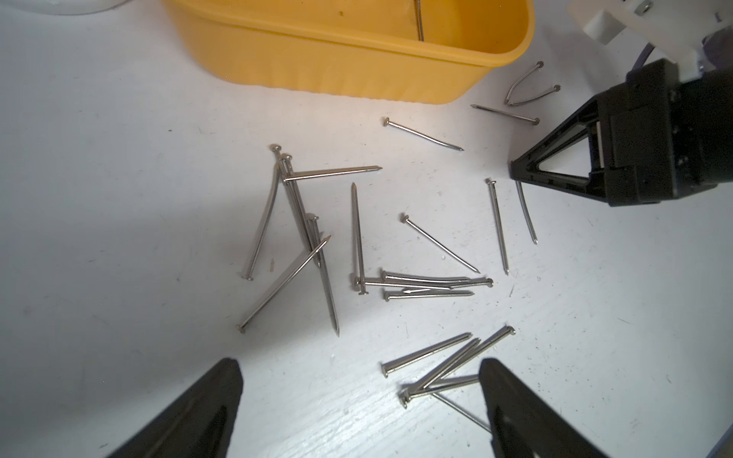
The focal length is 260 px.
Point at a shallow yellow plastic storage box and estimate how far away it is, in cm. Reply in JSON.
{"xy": [332, 46], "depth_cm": 14.2}
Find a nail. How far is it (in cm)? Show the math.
Location: (385, 123)
Edges: (383, 120), (455, 150)
Apparent size = √((455 − 383)² + (150 − 120)²) = 78 px
Actual size ≈ 6.7 cm
Distance = focal length × actual size ÷ apparent size = 260 × 6.7 ÷ 78 = 22.3 cm
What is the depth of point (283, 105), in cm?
18.5
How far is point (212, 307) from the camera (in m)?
0.15
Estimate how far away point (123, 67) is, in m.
0.16
